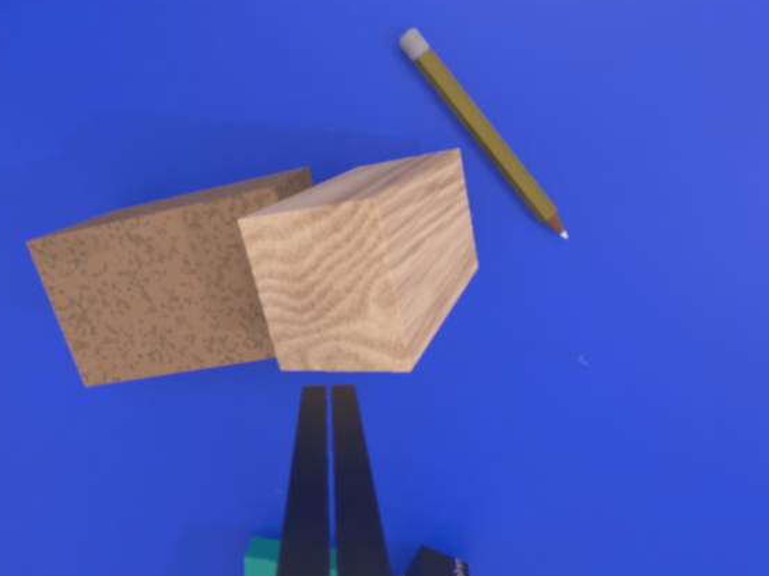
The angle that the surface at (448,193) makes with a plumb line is 18 deg.
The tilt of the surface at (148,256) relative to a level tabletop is 0 deg.
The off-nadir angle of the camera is 19 deg.
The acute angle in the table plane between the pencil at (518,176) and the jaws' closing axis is 49 deg.
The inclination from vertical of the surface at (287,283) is 72 deg.
